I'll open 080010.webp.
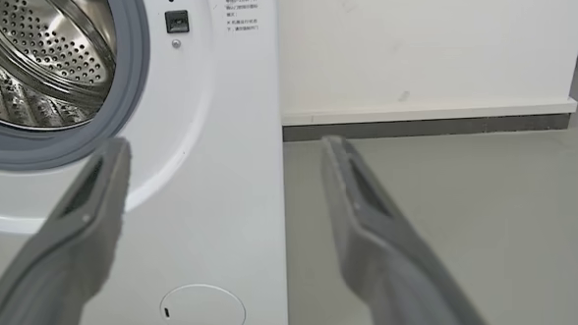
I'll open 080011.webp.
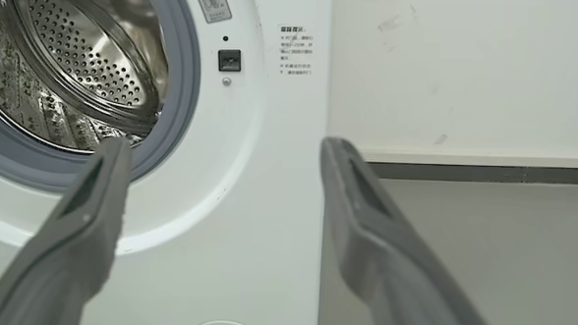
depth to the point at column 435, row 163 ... 46.0 inches
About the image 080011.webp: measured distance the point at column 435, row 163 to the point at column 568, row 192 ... 11.3 inches
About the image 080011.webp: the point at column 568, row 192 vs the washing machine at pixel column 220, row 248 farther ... The point at column 568, row 192
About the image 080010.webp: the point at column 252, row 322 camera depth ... 26.3 inches
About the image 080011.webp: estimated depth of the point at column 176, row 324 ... 25.0 inches
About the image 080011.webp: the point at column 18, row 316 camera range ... 2.6 inches
